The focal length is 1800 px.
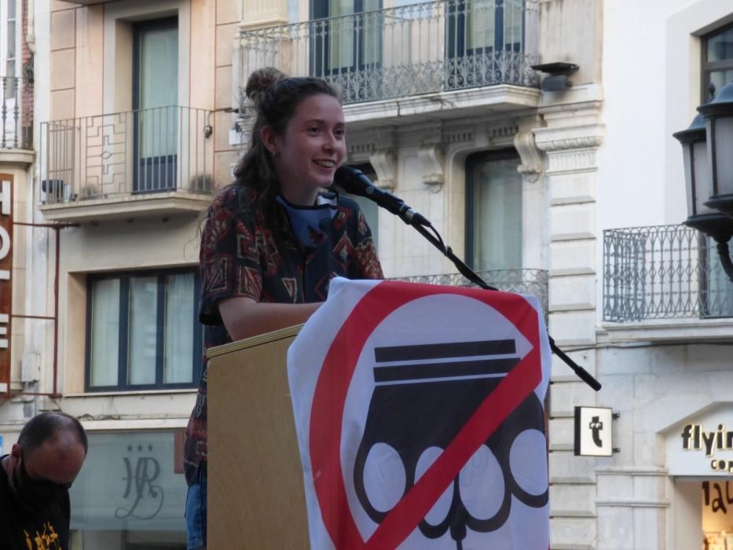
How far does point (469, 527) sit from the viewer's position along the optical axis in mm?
3506

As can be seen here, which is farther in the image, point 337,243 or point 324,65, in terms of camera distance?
point 324,65

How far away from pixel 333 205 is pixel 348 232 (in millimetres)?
79

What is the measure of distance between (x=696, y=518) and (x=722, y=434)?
1.18m

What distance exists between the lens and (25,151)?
25562 mm

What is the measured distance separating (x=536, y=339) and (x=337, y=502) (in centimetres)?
59

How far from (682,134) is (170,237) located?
13.9 m

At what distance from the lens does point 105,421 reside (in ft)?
80.9

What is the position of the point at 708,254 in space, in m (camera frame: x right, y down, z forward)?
(3.64, -0.22, 19.19)

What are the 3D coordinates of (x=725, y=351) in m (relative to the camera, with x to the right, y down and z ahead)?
(3.85, 0.82, 19.28)

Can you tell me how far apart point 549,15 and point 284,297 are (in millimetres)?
17149

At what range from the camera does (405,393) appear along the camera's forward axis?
346 cm

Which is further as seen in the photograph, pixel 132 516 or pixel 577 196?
pixel 132 516

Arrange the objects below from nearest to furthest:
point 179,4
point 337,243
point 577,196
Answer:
point 337,243 → point 577,196 → point 179,4

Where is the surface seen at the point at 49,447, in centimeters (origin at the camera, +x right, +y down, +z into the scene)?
(-98, 54, 559)

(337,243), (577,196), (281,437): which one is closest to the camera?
(281,437)

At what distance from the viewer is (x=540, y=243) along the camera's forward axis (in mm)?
20969

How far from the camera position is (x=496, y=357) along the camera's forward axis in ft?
11.8

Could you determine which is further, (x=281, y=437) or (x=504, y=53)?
(x=504, y=53)

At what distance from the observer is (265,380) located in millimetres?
3604

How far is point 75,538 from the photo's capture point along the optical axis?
25.0 meters

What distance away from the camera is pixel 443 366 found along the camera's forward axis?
3.51 m

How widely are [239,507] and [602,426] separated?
1664 centimetres
